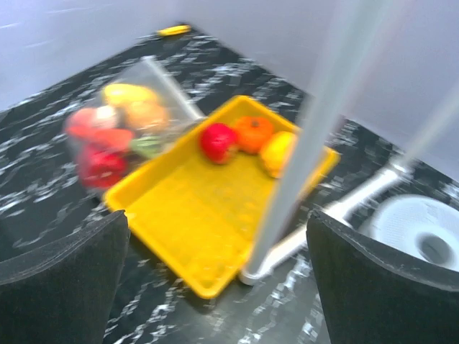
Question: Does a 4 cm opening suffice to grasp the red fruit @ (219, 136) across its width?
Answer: Nope

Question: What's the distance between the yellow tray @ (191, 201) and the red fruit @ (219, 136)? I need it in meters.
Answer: 0.136

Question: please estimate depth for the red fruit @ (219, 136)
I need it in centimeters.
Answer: 60.9

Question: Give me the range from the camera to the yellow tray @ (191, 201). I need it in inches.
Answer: 23.2

